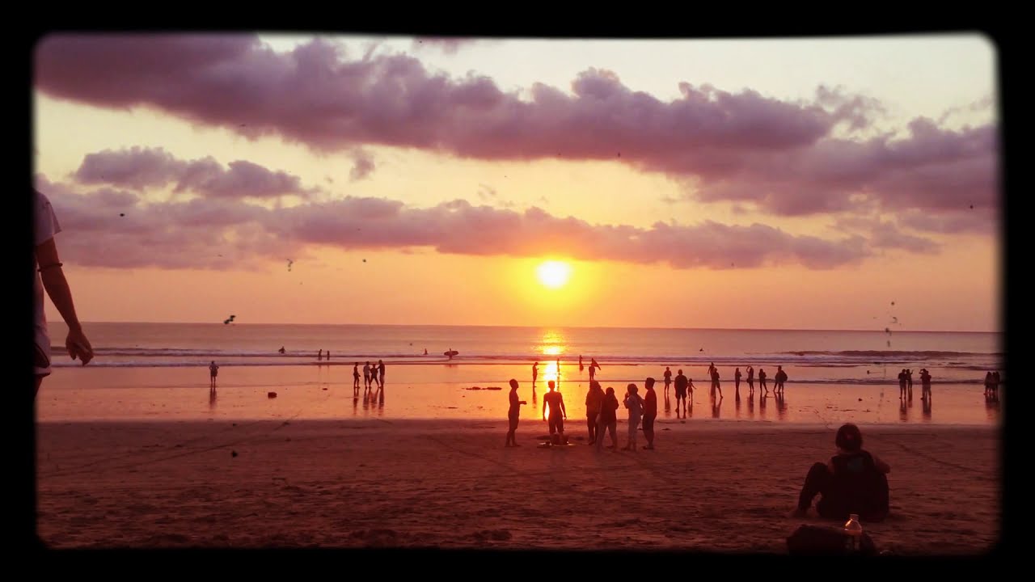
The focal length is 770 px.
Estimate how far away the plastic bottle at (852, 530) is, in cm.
665.6
